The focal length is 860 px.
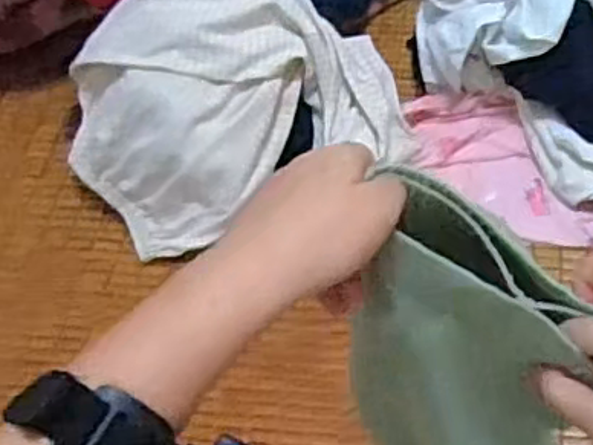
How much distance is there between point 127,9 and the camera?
3.317ft

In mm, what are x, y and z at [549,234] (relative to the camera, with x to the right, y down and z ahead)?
(308, 17, 1019)

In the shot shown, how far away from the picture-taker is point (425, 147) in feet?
3.504

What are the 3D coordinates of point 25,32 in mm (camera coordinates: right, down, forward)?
(-326, -237, 1142)

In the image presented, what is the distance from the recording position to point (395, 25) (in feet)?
4.058

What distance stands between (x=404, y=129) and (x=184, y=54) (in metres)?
0.277

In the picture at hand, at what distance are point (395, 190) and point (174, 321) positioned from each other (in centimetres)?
11.9

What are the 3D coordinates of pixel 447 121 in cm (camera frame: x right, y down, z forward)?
(19.4, -13.0, 109.1)

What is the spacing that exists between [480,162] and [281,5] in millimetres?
315

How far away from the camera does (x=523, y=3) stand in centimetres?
96.1

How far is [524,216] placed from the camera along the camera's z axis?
1.031m

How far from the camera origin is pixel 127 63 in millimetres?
1012

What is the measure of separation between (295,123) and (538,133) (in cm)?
29.9

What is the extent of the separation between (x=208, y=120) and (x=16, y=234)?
0.312 metres

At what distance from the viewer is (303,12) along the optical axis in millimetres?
989

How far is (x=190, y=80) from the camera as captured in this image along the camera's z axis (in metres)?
0.972

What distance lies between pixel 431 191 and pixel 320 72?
588mm

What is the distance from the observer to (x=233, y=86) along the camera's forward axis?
0.981 meters
